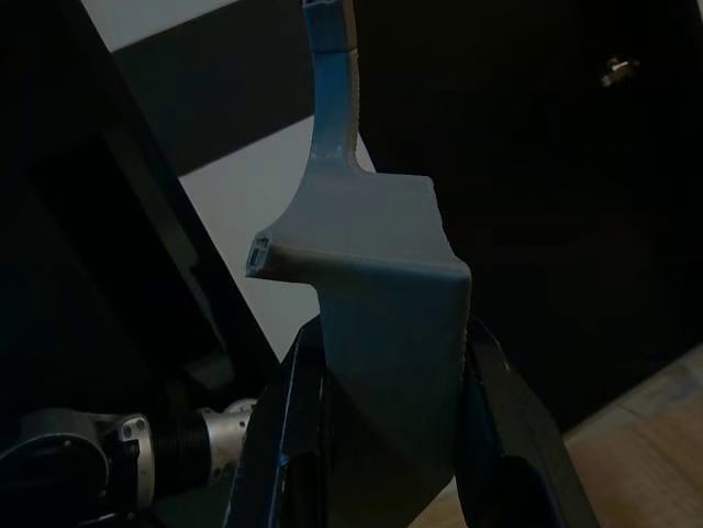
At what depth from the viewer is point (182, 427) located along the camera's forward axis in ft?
1.027

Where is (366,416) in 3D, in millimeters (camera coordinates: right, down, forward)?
(3, 28, 78)

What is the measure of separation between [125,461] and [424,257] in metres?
0.297

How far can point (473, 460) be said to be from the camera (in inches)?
2.78

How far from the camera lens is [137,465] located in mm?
287

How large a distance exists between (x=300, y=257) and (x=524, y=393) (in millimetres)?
42

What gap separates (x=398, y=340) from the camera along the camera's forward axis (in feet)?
0.235

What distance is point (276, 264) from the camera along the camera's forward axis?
0.069 meters

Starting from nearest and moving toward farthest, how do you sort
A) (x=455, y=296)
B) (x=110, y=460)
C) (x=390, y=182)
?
(x=455, y=296)
(x=390, y=182)
(x=110, y=460)

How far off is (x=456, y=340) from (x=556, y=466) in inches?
0.87

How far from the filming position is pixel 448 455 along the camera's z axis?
8.0 cm

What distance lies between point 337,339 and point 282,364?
0.043 ft

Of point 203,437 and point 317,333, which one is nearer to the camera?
point 317,333

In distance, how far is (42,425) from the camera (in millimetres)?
264

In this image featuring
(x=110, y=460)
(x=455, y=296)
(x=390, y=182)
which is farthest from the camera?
(x=110, y=460)

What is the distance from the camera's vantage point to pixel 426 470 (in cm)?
8.2

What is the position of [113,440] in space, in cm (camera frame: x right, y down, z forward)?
(-15.3, 11.8, 28.7)

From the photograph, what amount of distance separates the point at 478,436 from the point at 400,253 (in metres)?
0.031

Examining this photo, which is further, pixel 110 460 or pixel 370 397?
pixel 110 460

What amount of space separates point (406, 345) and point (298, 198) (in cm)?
3.5

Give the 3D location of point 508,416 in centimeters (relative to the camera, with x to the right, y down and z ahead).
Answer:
(2.4, 2.4, 6.7)

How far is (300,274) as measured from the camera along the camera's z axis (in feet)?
0.227

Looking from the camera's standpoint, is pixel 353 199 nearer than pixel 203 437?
Yes
